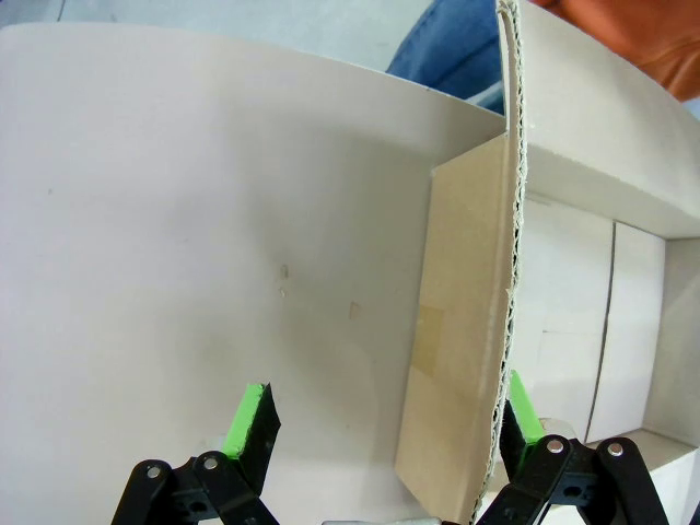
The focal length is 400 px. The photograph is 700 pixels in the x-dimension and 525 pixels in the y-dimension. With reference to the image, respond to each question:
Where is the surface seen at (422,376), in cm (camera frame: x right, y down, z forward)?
(5.2, 7.7, 27.2)

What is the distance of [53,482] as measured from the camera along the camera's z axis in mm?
223

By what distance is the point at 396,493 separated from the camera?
29.7cm

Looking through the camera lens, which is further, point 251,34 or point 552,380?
point 251,34

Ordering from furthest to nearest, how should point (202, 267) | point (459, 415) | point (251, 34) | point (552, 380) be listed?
point (251, 34) > point (552, 380) > point (202, 267) > point (459, 415)

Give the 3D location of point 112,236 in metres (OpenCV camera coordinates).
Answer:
(-0.165, -0.022, 0.242)

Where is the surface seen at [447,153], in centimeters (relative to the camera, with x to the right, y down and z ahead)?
(8.0, -9.3, 30.7)

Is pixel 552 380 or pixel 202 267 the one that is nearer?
pixel 202 267

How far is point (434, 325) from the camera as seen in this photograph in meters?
0.264

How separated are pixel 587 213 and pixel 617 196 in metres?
0.068

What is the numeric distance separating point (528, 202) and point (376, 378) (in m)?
0.201

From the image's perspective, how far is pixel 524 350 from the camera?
1.069ft

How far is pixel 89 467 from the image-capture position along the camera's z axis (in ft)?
0.764

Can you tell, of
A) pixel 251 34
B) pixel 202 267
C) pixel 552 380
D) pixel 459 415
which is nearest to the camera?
pixel 459 415

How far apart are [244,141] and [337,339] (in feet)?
0.515

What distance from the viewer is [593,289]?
1.146 feet

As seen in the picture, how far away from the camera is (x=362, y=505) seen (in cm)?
29.0

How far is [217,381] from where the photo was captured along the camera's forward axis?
0.262 metres

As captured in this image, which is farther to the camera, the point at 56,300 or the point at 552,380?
the point at 552,380

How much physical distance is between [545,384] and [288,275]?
0.258 meters

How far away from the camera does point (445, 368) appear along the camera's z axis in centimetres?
22.9

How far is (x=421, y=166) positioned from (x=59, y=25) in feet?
1.094

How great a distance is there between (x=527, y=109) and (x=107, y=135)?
0.288 metres
